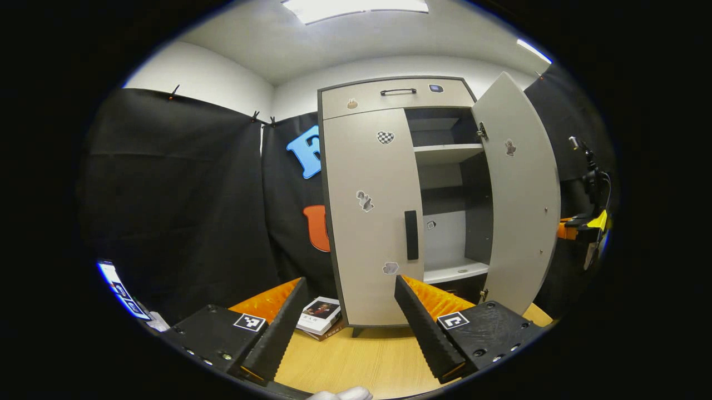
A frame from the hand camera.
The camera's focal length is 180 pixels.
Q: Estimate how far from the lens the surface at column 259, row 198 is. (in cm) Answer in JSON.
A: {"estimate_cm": 95.4}
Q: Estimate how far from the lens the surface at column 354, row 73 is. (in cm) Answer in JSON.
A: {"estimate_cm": 122.7}
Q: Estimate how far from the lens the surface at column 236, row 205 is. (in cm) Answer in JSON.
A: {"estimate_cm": 78.9}
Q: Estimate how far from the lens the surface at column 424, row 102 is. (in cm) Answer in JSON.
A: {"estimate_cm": 42.5}
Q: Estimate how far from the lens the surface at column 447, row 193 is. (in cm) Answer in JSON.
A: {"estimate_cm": 67.5}
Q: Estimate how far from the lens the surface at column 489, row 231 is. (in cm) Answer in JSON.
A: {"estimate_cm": 44.6}
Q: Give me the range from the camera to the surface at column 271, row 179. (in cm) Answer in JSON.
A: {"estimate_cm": 101.1}
